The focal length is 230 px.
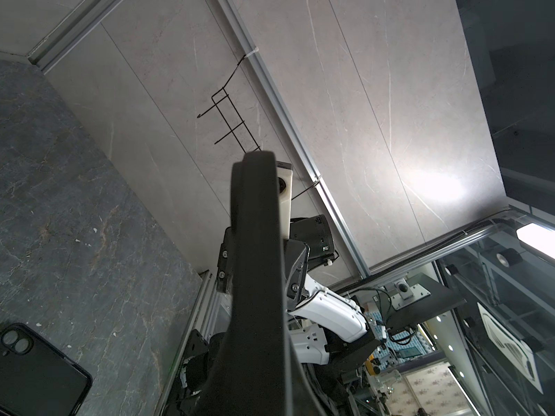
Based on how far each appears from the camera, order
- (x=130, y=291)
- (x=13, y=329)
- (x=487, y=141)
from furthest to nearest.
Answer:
(x=487, y=141) > (x=130, y=291) > (x=13, y=329)

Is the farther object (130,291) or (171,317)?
(171,317)

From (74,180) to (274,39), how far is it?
57.2 cm

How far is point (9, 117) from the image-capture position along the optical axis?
40.8cm

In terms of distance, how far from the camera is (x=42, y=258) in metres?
0.370

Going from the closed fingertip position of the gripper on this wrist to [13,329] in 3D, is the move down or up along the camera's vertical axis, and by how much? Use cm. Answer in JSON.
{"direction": "down", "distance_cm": 11.4}

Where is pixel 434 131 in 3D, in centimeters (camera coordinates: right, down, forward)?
(43.2, -20.0, 68.0)

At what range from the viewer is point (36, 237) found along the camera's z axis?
37.4cm

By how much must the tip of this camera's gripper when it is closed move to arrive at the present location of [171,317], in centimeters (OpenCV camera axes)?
(-26.3, 21.0, 48.4)

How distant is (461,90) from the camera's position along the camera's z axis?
0.642 m

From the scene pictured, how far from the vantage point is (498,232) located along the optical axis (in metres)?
0.764

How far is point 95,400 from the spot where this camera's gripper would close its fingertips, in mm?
460

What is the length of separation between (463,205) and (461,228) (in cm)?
7.6

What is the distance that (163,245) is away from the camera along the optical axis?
663 mm

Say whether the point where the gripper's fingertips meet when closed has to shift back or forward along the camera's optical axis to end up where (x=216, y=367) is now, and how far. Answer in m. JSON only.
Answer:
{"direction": "back", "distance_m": 0.045}

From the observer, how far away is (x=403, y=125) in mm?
671

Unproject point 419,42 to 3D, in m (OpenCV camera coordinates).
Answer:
(0.350, -0.386, 0.596)

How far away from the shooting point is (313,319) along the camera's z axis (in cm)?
43.6

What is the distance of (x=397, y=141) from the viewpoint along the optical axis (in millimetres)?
687

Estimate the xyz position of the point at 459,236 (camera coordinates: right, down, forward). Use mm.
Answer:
(560, 80, 781)

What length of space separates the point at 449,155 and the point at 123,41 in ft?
3.084

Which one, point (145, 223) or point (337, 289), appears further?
point (337, 289)

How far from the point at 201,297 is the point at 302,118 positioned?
59.0 centimetres

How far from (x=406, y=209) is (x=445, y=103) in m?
0.293

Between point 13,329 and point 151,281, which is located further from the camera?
point 151,281

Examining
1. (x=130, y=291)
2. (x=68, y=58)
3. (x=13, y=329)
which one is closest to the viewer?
(x=13, y=329)

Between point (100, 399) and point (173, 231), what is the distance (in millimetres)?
455
